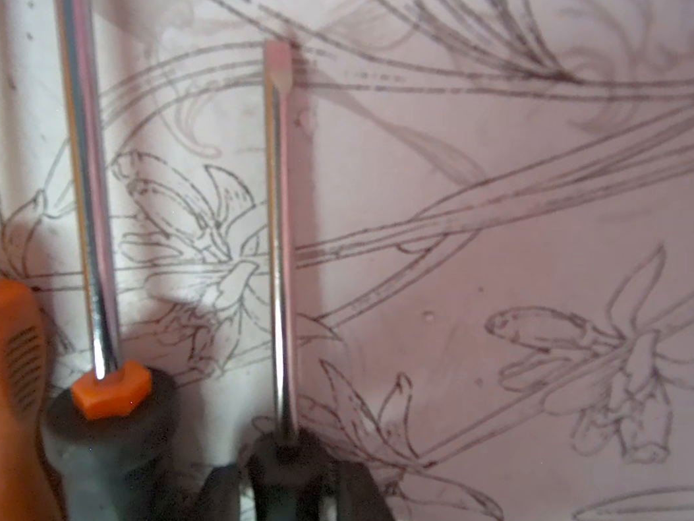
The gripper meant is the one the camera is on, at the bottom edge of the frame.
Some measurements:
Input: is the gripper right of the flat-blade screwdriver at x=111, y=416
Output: yes
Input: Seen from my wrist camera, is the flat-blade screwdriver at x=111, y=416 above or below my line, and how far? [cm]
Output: up: 2.5 cm
